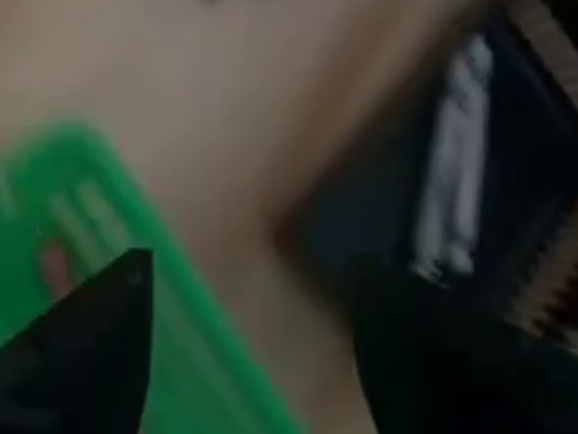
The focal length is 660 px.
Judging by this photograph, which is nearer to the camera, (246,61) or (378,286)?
(378,286)

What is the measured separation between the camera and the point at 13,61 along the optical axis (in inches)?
6.97

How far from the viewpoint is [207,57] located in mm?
206

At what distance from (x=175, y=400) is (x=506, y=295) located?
0.431 ft

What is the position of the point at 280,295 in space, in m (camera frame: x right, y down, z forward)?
(-0.003, 0.025, 0.219)

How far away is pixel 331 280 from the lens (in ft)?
0.733

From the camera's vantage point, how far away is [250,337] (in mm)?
213

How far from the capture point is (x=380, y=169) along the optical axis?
0.235 metres

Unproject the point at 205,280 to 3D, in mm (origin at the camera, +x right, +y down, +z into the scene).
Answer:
(-26, 20, 206)

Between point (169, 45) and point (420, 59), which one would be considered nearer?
point (169, 45)

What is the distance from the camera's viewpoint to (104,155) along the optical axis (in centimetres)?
13.4

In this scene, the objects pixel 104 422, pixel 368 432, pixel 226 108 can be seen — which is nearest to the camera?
pixel 104 422

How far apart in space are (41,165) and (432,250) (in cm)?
14.5

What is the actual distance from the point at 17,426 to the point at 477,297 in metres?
0.223

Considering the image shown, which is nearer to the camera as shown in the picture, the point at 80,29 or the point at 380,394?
the point at 380,394

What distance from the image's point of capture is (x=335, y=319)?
22.9 cm

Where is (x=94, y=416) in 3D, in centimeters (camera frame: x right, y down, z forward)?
(-2.0, 2.0, 6.7)

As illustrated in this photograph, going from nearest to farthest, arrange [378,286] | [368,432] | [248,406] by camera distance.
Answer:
[378,286], [248,406], [368,432]

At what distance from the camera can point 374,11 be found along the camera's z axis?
9.36 inches

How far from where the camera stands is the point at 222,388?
0.168m

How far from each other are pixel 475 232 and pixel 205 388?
0.126 m

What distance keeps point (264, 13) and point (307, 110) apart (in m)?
0.036
